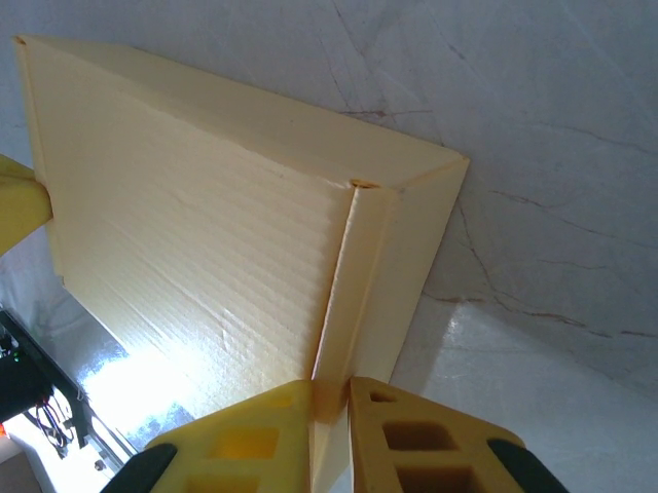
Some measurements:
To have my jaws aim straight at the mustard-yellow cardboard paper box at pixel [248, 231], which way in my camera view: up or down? In the gripper's camera frame, the direction toward the mustard-yellow cardboard paper box at pixel [248, 231] is up.
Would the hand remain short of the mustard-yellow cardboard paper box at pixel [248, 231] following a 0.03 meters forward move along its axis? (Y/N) N
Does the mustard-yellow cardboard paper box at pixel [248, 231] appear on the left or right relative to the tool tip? Relative to the end effector, the mustard-yellow cardboard paper box at pixel [248, 231] falls on the left.
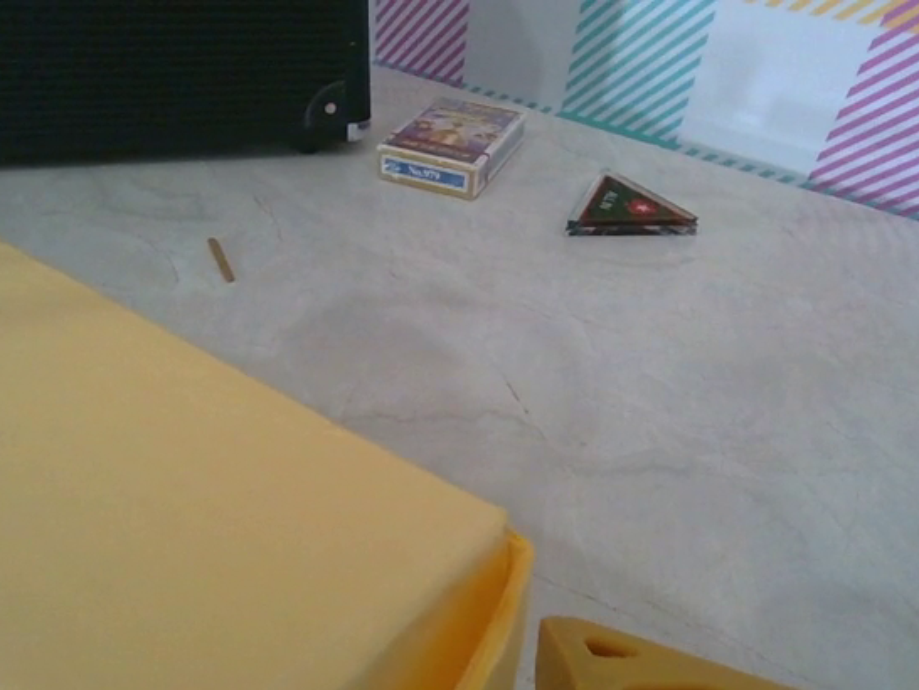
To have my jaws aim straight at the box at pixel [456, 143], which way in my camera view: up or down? In the gripper's camera frame, the direction toward the box at pixel [456, 143] is up.
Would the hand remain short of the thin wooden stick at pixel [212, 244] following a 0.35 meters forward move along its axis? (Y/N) N
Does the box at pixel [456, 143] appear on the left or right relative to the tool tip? Relative to the end effector, the box at pixel [456, 143] falls on the right.
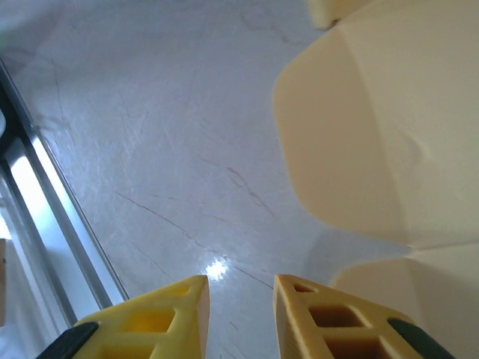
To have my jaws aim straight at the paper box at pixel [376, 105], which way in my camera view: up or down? In the gripper's camera frame, the direction toward the paper box at pixel [376, 105] is up.
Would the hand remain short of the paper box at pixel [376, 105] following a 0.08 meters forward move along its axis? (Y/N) N
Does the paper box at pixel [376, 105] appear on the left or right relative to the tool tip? Relative to the end effector, the paper box at pixel [376, 105] falls on the right.
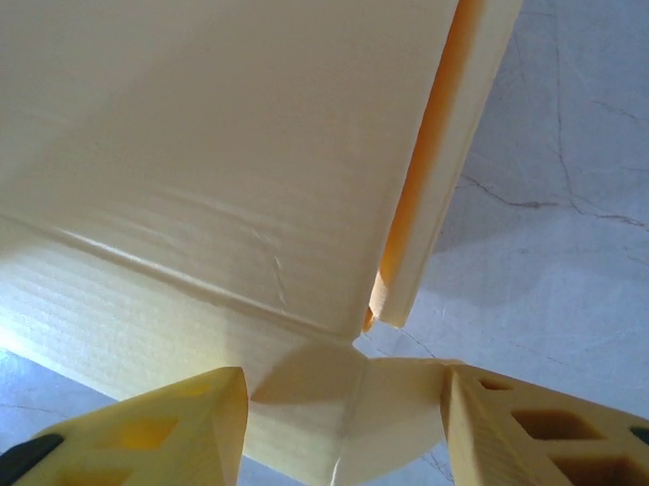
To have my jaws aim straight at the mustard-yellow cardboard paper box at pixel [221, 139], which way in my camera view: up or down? In the gripper's camera frame, the direction toward the mustard-yellow cardboard paper box at pixel [221, 139] is up.
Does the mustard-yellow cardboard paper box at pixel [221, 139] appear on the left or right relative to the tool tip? Relative to the end effector, the mustard-yellow cardboard paper box at pixel [221, 139] falls on the left.
